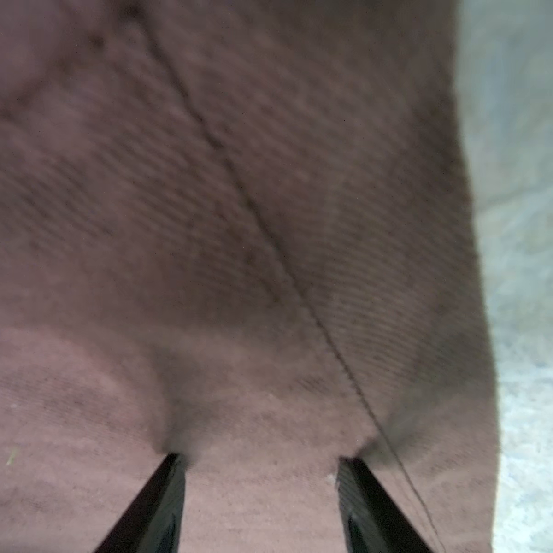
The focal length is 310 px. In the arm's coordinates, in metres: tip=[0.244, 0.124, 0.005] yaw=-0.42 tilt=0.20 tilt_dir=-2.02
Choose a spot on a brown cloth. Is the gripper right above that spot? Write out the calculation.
Brown cloth: at (150, 252)
Spot straight below the gripper: (255, 461)
Error right in the picture ≈ -0.017 m
Error up in the picture ≈ 0.070 m
Picture right, in the arm's axes = (cos(yaw), sin(yaw)) = (cos(-0.42), sin(-0.42)) = (0.913, -0.408)
Picture up, in the arm's axes = (-sin(yaw), cos(yaw)) = (0.408, 0.913)
Move = error right · picture right + error up · picture up = -0.017 · (0.913, -0.408) + 0.070 · (0.408, 0.913) = (0.013, 0.071) m
New position = tip + move = (0.244, 0.124) + (0.013, 0.071) = (0.257, 0.195) m
Distance to move = √(0.013² + 0.071²) = 0.072 m
Lined up (within 0.02 m)? 0.072 ≥ 0.02, so no
